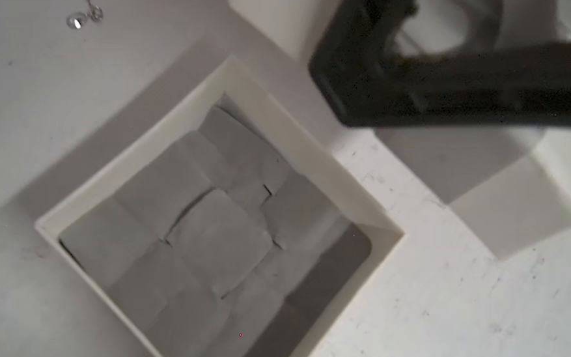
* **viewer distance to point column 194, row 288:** 12.5 centimetres
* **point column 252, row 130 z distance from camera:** 14.9 centimetres
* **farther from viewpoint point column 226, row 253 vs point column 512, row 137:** point column 226, row 253
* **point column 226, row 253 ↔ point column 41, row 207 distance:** 6.0 centimetres
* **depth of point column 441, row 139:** 8.4 centimetres
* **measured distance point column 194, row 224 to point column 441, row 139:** 7.6 centimetres
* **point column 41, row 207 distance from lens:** 13.1 centimetres
